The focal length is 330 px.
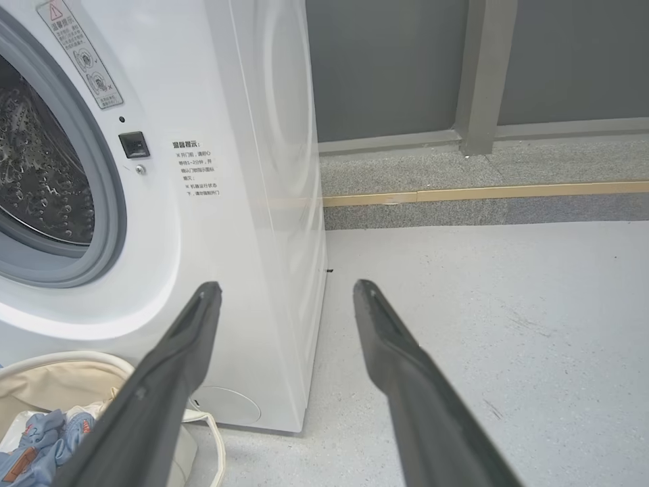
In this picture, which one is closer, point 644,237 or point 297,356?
point 297,356

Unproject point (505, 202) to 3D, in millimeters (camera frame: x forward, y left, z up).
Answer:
(953, -484, 110)

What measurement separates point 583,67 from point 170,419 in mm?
1351

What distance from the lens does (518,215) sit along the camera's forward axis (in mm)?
970

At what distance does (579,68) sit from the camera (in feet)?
3.36

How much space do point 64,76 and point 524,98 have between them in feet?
3.98

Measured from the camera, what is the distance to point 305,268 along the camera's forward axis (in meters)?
0.53

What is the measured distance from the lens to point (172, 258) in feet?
1.11

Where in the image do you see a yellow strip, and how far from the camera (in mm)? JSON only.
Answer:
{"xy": [532, 191], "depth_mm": 930}

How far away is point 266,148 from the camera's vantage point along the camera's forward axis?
12.86 inches

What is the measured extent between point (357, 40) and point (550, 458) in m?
1.08

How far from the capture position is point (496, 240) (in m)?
0.93

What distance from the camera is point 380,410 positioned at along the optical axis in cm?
56.8

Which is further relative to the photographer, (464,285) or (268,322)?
(464,285)

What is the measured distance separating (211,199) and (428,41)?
3.287ft

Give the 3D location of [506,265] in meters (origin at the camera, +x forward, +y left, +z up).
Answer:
(0.849, -0.433, -0.053)

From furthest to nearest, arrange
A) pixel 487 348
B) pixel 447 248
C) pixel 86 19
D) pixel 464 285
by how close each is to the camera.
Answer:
pixel 447 248 → pixel 464 285 → pixel 487 348 → pixel 86 19

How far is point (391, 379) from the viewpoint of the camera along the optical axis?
0.274 ft
